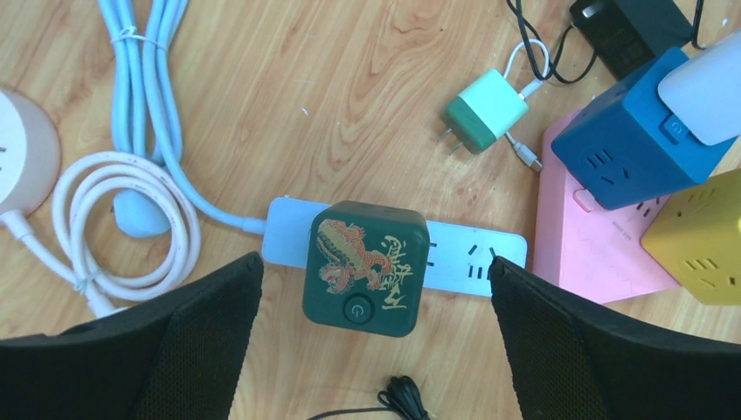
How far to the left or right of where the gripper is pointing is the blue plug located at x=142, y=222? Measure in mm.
left: 151 millimetres
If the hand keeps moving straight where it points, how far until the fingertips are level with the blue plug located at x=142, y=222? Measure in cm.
6.6 centimetres
